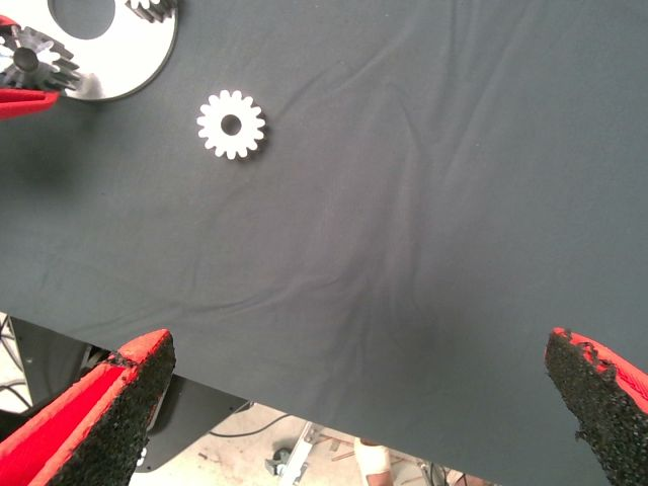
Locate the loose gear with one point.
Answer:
(231, 124)

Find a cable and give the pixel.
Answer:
(251, 433)

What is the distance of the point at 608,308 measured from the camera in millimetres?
389

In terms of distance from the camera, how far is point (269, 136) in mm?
334

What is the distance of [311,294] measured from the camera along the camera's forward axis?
0.36 metres

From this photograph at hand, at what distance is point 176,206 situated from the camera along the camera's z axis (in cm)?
33.8

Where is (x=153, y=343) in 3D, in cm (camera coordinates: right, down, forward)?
(-4.0, 2.4, 8.7)

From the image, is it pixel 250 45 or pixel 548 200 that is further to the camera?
pixel 548 200

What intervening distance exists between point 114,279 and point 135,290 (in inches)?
0.77

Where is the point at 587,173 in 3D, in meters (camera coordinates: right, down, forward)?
(0.243, -0.061, 0.363)

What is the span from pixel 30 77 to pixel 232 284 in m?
0.21

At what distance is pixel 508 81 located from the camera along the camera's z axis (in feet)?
1.12

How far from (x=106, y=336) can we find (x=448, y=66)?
39.2 centimetres

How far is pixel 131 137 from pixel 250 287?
164 mm

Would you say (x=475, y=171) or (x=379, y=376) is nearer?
(x=475, y=171)

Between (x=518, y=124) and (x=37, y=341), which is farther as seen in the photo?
(x=37, y=341)

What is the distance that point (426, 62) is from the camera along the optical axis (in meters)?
0.33

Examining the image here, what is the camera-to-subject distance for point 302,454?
4.289 feet

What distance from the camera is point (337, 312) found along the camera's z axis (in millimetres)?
369
